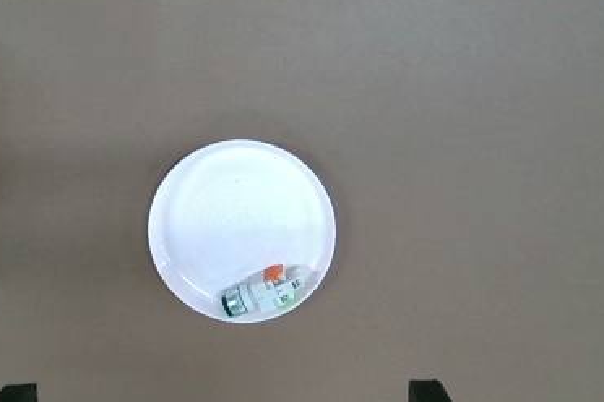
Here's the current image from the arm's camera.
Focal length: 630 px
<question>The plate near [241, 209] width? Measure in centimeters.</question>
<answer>18.5</answer>
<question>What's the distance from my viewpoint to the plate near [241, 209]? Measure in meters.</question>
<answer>0.629</answer>
